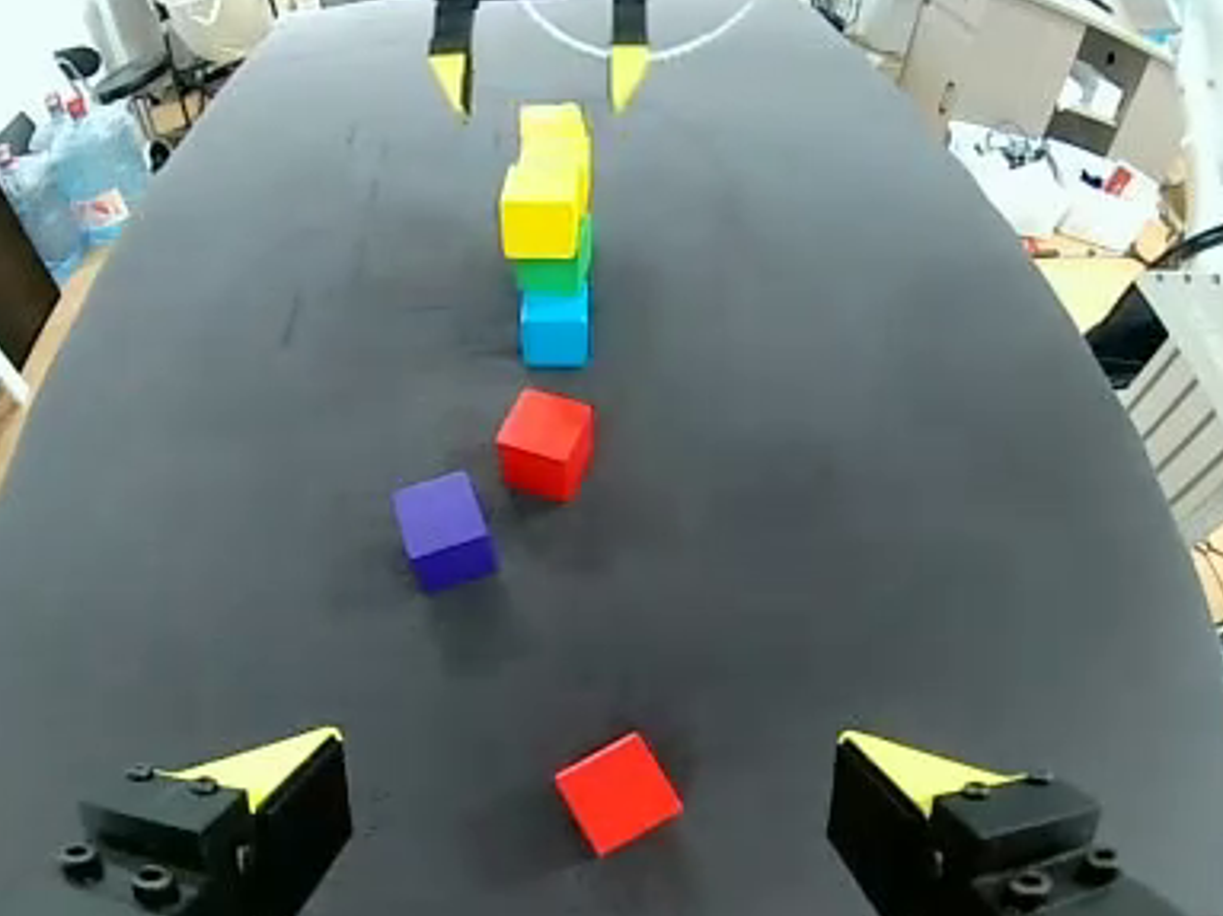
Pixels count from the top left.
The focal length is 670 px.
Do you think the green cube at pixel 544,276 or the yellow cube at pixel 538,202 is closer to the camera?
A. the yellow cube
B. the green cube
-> A. the yellow cube
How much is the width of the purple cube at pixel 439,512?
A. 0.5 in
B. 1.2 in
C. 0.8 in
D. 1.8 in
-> B. 1.2 in
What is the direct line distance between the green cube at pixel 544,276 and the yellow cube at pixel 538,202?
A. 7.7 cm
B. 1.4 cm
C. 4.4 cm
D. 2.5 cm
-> C. 4.4 cm
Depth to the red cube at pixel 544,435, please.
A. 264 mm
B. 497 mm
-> A. 264 mm
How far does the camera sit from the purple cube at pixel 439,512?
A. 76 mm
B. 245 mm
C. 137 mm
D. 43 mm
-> B. 245 mm
